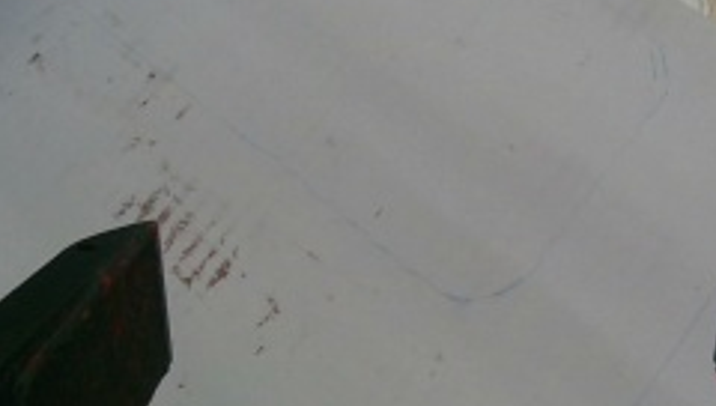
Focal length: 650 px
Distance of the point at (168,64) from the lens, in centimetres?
40.9 centimetres.
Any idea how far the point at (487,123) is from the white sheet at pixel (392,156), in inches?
2.3 inches.
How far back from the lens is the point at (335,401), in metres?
0.330 metres.
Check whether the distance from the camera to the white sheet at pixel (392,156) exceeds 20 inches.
No.
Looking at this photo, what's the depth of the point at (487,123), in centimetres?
36.9 centimetres.
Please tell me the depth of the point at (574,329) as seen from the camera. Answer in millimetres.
326 millimetres.
